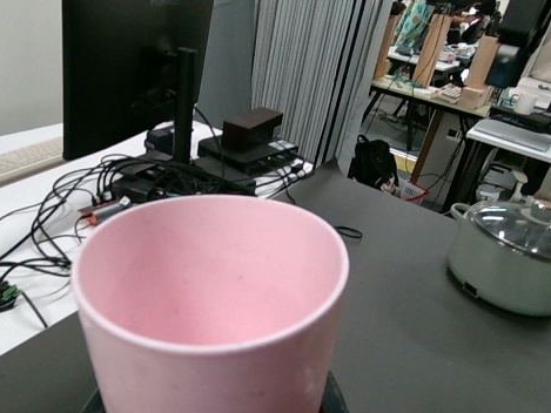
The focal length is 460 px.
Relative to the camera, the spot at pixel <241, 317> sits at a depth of 15 cm.
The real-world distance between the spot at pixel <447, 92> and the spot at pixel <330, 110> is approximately 146 cm.
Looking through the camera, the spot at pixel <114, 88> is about 86 cm away.
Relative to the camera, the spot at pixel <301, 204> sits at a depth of 113 cm.
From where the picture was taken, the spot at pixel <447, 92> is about 256 cm away.
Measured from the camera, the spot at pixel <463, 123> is 257 cm away.
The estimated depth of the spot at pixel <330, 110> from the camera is 137 cm.
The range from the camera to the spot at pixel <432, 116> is 288 cm.
